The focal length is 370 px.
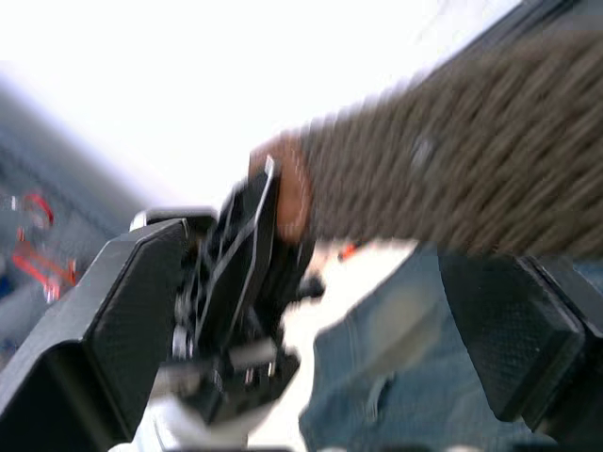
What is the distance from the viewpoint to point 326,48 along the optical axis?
0.588 m

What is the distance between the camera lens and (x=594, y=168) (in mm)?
59

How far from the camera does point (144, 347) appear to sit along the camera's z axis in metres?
0.071

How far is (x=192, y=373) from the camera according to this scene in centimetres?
12.6

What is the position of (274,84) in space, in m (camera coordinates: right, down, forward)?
(-0.045, -0.235, 0.624)

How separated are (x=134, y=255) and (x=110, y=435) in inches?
1.26

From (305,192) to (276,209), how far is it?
16 millimetres

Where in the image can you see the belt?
(453,159)

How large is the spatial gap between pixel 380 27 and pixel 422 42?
74 millimetres

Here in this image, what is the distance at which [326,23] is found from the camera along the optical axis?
0.567 metres

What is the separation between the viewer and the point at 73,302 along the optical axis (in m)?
0.065

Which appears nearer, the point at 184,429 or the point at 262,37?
the point at 184,429

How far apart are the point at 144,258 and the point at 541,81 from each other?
7.4cm

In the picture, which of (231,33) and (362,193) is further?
(231,33)

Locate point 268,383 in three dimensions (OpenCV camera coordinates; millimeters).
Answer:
(-13, 64, 146)

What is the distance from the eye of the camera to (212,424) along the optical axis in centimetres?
14.9

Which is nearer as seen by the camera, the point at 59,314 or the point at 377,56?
the point at 59,314

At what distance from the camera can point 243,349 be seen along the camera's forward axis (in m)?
0.131
